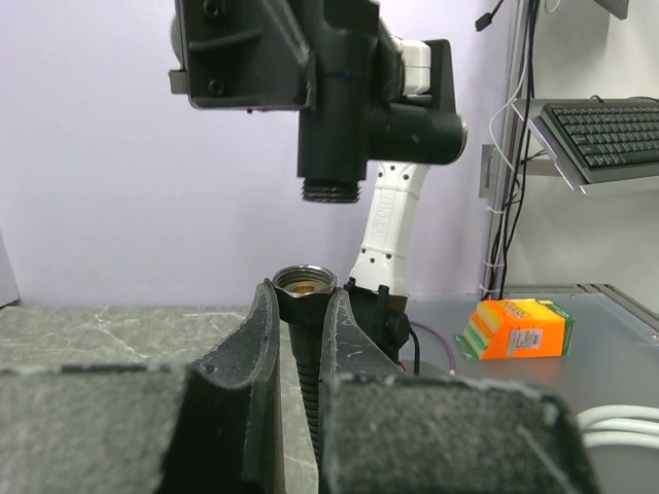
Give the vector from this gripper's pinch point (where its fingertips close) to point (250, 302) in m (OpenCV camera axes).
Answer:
(-0.160, 0.095, 0.715)

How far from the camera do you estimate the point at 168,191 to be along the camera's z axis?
79.0 centimetres

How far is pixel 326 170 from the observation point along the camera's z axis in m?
0.128

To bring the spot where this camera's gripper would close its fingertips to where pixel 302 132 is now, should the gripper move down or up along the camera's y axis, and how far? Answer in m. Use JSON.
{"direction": "up", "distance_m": 0.055}

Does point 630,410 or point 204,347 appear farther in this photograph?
point 204,347

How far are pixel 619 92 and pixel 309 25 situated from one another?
915 millimetres

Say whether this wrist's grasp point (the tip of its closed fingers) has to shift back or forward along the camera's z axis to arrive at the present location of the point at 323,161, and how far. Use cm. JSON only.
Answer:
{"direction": "back", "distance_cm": 2.2}

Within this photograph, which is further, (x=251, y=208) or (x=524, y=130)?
(x=251, y=208)

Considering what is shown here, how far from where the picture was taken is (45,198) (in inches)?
31.65

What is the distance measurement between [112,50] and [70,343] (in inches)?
20.50

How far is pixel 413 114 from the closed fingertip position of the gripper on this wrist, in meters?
0.074

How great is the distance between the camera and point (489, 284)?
2.626 ft

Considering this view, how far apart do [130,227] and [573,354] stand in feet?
2.754

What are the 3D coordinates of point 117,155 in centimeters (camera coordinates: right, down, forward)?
(-40.5, -18.1, 77.0)

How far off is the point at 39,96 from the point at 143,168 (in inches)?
8.71

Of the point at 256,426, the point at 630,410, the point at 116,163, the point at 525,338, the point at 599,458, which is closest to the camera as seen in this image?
the point at 256,426

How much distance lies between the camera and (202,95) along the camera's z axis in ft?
0.566

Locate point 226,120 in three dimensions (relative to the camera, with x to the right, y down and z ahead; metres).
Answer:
(-0.188, -0.238, 0.742)

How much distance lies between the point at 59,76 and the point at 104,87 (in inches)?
3.27

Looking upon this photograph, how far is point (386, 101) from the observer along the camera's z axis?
13.3 cm

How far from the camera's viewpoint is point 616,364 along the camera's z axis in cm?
60.5

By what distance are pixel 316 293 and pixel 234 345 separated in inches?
1.87

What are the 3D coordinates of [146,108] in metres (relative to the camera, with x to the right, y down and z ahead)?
(-0.335, -0.261, 0.740)

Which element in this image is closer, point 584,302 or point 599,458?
point 599,458

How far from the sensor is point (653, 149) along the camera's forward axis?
632 millimetres

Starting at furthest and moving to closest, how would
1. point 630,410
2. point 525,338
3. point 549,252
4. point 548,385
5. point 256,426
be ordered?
point 549,252
point 525,338
point 548,385
point 630,410
point 256,426

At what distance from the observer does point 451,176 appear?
780 millimetres
